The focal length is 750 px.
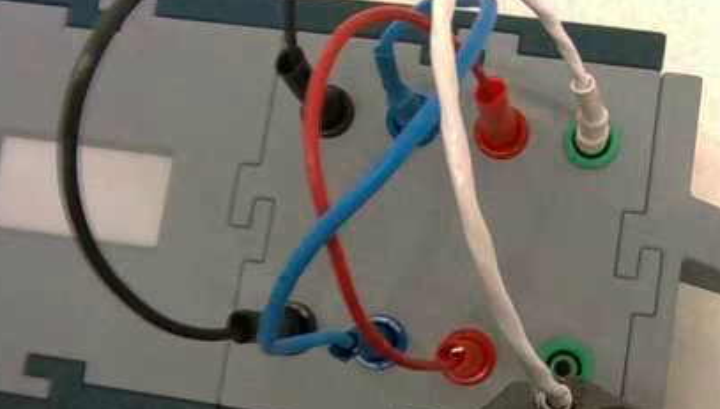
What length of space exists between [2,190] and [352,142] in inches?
3.76

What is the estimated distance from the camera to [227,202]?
8.08 inches

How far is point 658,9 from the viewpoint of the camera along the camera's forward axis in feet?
0.888

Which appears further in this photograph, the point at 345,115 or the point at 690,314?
the point at 690,314

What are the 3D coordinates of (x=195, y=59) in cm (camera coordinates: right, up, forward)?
(-4.2, 3.8, 21.5)

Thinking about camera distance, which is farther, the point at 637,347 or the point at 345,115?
the point at 345,115

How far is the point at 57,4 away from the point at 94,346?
0.308 feet

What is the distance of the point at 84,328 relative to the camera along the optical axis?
0.680 ft

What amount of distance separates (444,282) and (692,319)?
0.376 ft

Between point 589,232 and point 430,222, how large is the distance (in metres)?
0.040

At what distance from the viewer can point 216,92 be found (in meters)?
0.212

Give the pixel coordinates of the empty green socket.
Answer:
[568,362]

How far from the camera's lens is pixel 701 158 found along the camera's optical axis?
25.7 cm

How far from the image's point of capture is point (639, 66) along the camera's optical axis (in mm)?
185

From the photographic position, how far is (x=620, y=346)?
0.562 ft

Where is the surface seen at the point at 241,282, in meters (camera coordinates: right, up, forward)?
(-0.029, -0.020, 0.200)

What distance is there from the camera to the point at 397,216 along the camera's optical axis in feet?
0.633
